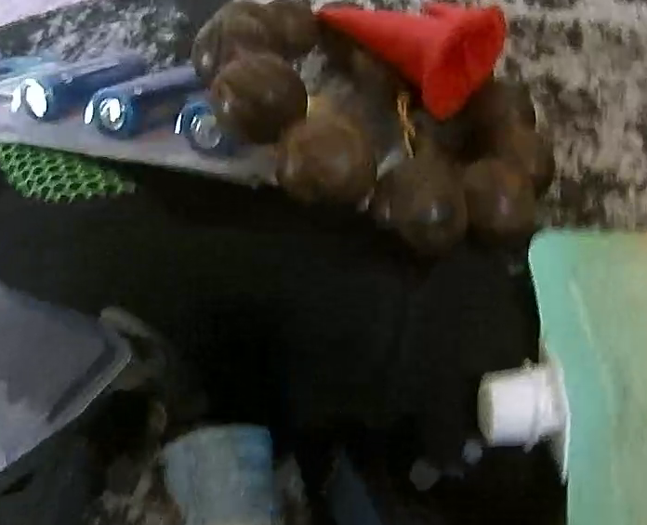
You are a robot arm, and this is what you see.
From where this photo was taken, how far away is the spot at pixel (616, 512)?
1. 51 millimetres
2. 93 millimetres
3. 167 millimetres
2
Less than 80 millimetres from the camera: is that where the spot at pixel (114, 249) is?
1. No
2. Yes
1
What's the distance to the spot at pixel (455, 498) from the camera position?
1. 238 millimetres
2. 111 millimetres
2
